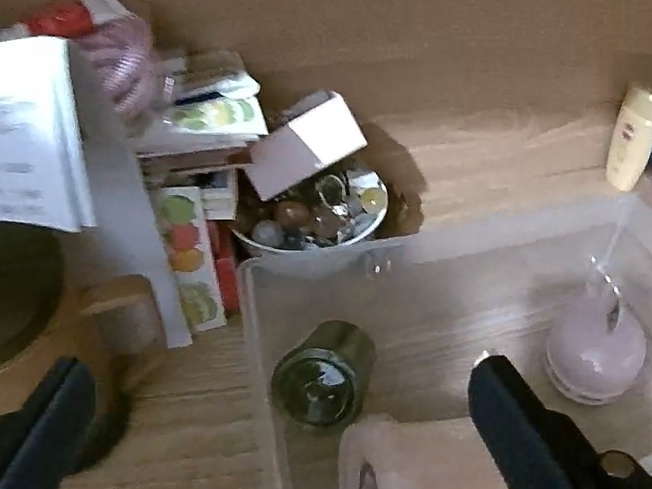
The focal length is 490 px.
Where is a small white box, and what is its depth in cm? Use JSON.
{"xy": [308, 141], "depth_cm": 28.3}
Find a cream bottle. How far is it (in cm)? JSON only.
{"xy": [633, 137], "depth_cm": 35.7}
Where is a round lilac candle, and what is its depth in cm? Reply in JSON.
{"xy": [597, 358], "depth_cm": 22.1}
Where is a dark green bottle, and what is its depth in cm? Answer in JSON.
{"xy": [324, 378], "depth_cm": 20.1}
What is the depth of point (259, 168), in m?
0.287
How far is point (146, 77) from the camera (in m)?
0.229
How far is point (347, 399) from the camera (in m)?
0.198
